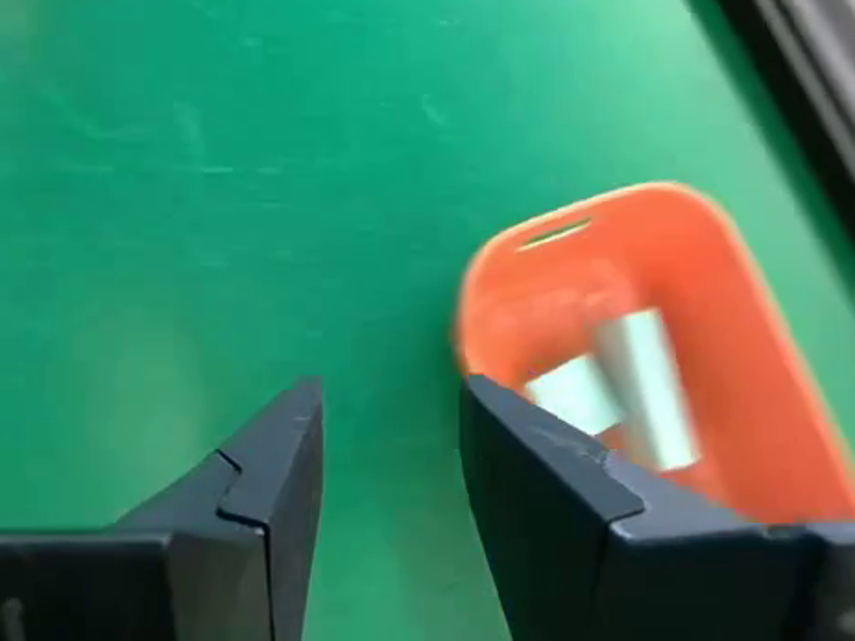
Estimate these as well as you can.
If the robot grabbed at the view's centre and missed the pale mint block @ [636, 357], which way should the next attempt move, right or left?
=> Right
If the image centre were the origin and the x-axis pointed right, would the orange tray @ [639, 250]'s x value be negative or positive?
=> Positive
To make the centring error on the pale mint block @ [636, 357] worse, should the camera be rotated left or right?
=> Left
